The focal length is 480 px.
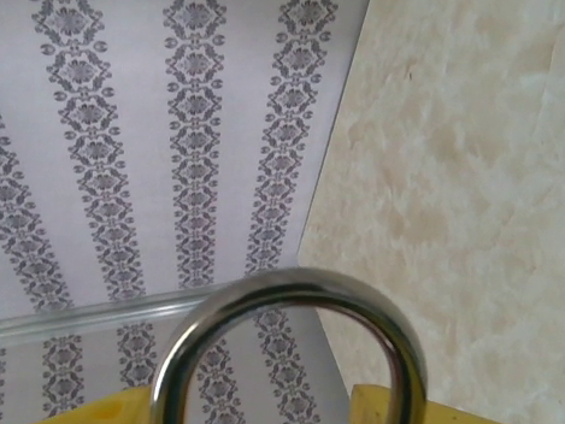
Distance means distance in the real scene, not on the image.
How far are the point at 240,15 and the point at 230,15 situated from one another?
11mm

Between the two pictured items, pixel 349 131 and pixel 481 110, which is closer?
pixel 481 110

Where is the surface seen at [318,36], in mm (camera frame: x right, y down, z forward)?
(43, -214, 593)

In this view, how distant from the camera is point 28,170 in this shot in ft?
2.01

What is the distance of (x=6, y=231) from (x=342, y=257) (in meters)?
0.51

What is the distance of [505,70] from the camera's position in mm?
387

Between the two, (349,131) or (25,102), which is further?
(349,131)

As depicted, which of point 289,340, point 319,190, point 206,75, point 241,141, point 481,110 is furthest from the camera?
point 289,340

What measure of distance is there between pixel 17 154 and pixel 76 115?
10.0 centimetres

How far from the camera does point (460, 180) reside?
45.2 cm

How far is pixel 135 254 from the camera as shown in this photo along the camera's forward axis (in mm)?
808

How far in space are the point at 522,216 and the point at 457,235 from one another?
8.5 centimetres

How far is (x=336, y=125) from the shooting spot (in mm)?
695

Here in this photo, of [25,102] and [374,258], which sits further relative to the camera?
[374,258]

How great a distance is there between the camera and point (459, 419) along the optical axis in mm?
76

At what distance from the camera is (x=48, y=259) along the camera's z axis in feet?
2.47

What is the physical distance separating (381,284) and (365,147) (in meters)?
0.18

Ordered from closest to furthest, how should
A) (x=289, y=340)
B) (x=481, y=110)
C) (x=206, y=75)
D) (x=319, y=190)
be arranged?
(x=481, y=110), (x=206, y=75), (x=319, y=190), (x=289, y=340)

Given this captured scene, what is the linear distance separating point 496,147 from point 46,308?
31.21 inches

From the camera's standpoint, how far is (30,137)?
579 millimetres

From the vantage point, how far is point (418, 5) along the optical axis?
480mm

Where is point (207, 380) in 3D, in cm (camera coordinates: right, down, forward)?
(-13.8, 31.0, 85.3)

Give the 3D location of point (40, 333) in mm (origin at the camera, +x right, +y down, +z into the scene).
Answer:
(-455, 227, 846)
